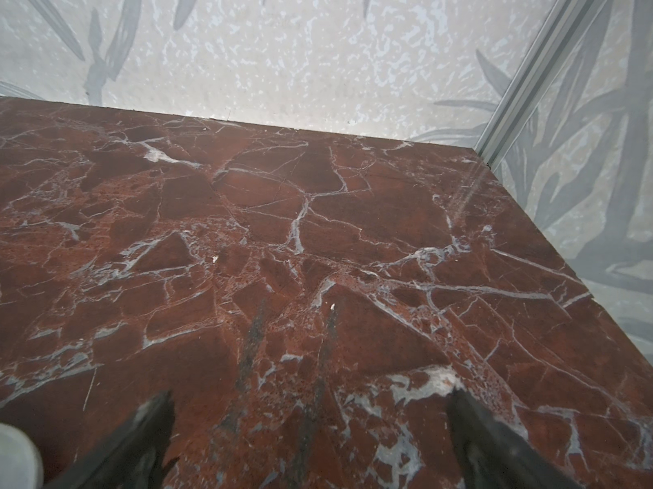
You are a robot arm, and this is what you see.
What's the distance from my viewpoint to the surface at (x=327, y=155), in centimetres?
36.3 centimetres

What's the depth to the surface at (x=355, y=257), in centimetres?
25.0 centimetres

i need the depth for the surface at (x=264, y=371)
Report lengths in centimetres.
17.2 centimetres

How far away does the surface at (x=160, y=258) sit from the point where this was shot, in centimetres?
21.3 centimetres

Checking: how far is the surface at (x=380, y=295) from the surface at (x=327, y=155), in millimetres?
205 millimetres

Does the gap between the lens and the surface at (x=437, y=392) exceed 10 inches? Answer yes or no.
no

